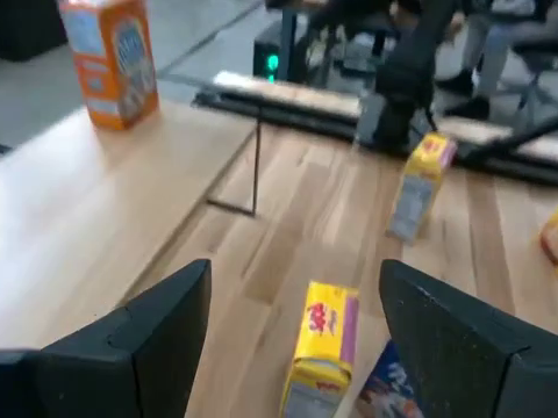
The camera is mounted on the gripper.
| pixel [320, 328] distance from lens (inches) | 10.4 |
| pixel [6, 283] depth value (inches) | 9.6 |
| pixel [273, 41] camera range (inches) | 82.5 |
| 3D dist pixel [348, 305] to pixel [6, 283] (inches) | 9.4 |
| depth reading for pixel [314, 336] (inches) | 10.2 |
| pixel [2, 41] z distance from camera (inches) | 107.2 |
